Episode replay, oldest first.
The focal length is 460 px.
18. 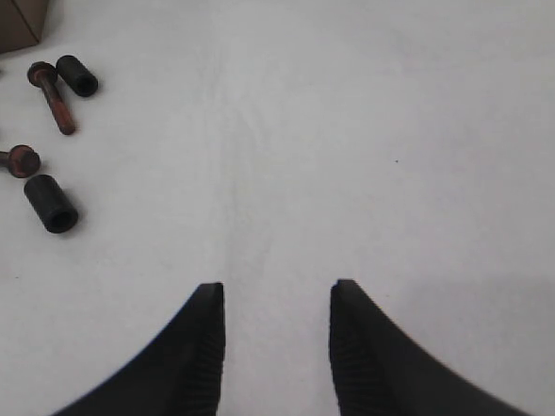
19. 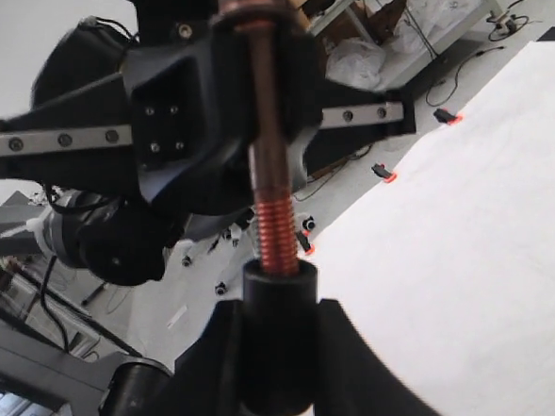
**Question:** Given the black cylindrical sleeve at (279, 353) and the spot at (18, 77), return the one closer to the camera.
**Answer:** Looks like the black cylindrical sleeve at (279, 353).

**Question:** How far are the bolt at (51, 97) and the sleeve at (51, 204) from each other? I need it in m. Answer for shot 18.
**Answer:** roughly 0.108m

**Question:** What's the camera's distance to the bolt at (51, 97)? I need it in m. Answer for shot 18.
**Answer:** It's roughly 0.320m from the lens.

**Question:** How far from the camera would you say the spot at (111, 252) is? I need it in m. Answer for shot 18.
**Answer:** Roughly 0.248m from the viewpoint.

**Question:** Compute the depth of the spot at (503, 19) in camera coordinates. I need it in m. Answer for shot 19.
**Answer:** About 2.245m.

